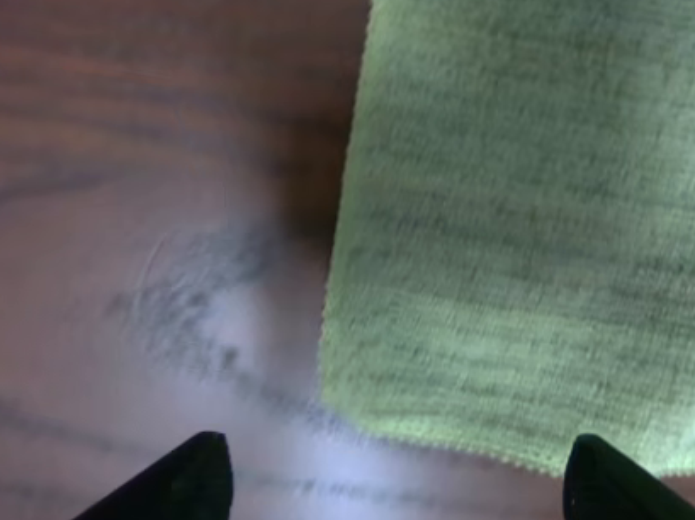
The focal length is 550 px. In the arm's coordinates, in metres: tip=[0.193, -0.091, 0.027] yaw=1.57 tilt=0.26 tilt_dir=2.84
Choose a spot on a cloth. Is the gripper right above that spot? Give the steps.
Cloth: at (632, 252)
Going straight down, the gripper lands at: (376, 371)
Offset right in the picture ~ 0.062 m
Offset up in the picture ~ 0.030 m
Picture right, in the arm's axes = (cos(yaw), sin(yaw)) = (cos(1.57), sin(1.57)) = (0.001, 1.000)
Picture up, in the arm's axes = (-sin(yaw), cos(yaw)) = (-1.000, 0.001)
Move = offset right * picture right + offset up * picture up = 0.062 * (0.001, 1.000) + 0.030 * (-1.000, 0.001) = (-0.030, 0.062) m
New position = tip + move = (0.193, -0.091) + (-0.030, 0.062) = (0.163, -0.029) m
Distance to move = sqrt((-0.030)**2 + 0.062**2) = 0.069 m
Lined up (within 0.02 m)? 0.069 >= 0.02, so no
